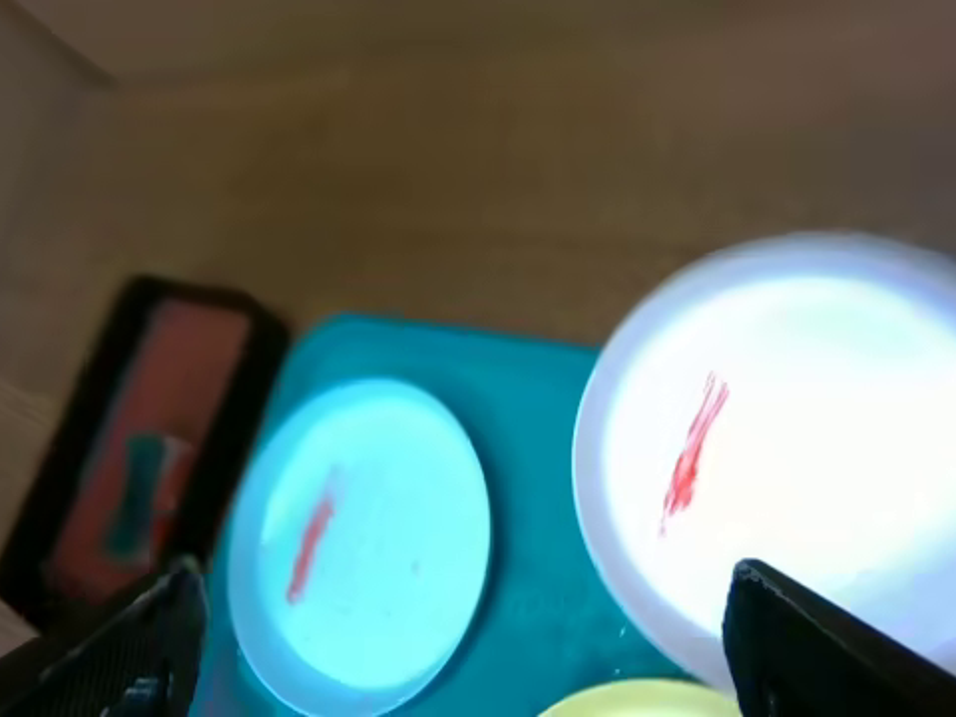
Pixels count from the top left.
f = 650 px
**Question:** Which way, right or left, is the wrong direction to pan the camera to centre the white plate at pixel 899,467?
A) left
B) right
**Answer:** A

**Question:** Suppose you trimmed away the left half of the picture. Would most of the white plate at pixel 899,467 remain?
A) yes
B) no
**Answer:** A

